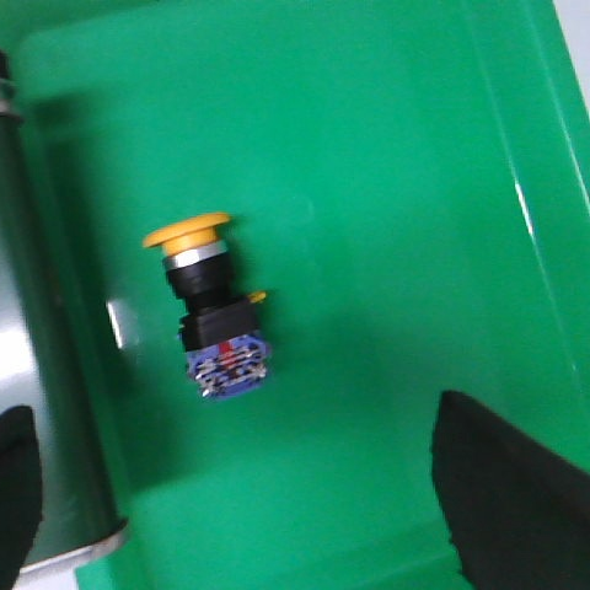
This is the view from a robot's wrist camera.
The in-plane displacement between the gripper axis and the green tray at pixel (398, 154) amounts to 7.8 centimetres right and 2.4 centimetres up.
